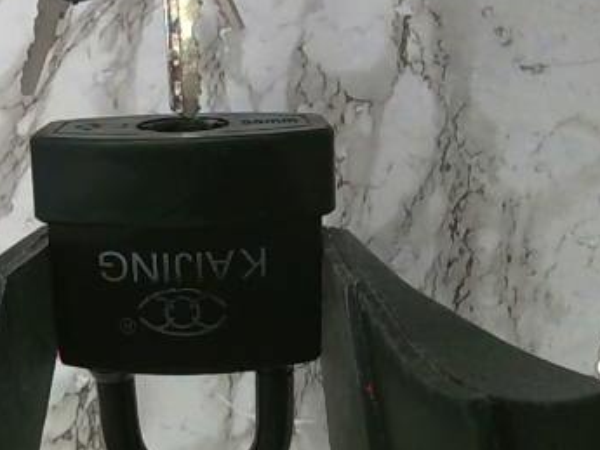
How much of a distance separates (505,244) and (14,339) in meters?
0.208

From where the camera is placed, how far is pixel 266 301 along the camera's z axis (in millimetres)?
128

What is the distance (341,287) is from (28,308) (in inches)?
2.08

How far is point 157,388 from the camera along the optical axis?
0.286 metres

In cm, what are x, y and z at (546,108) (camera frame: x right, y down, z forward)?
(10.0, -4.8, 28.7)

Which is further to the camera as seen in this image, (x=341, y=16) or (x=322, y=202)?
(x=341, y=16)

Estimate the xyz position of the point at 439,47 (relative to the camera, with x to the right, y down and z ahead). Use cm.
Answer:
(6.2, -8.0, 30.9)

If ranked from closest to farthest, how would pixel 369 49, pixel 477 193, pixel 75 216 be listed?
pixel 75 216
pixel 477 193
pixel 369 49

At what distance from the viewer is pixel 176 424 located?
0.279 meters

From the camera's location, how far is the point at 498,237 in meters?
0.274

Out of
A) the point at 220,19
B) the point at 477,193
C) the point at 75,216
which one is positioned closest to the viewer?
the point at 75,216

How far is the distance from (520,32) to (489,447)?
0.277m

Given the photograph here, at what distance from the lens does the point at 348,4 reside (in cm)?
33.0

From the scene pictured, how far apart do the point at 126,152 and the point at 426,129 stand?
200 millimetres

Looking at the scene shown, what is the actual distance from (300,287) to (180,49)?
5.0 centimetres

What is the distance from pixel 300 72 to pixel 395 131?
0.057 metres

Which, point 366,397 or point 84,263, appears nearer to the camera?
point 366,397

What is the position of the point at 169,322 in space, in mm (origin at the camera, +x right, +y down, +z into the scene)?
(-24, 18, 126)

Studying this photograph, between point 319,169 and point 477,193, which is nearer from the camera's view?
point 319,169

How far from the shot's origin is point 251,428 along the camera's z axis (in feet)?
0.890

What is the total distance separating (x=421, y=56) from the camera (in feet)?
1.017

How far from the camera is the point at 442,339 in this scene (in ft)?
0.296

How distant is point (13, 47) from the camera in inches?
14.99
